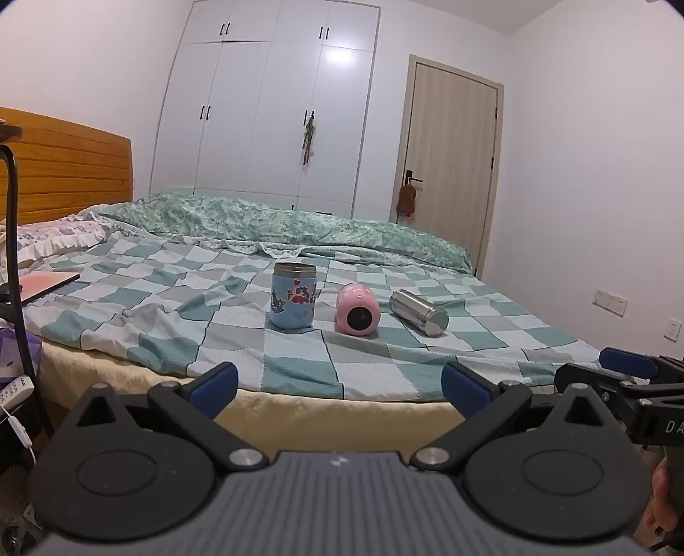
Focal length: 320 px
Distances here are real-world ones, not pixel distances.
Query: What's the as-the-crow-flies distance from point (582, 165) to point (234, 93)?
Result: It comes to 2.58 m.
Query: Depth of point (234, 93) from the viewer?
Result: It's about 2.12 m away.
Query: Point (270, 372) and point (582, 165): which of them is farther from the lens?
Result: Point (582, 165) is further away.
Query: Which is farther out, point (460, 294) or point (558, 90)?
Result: Point (558, 90) is farther.
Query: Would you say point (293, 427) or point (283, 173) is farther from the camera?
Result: Point (283, 173), it's more distant.
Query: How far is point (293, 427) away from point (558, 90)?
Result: Around 2.59 m, point to point.
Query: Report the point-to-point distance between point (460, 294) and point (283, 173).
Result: About 1.84 m.
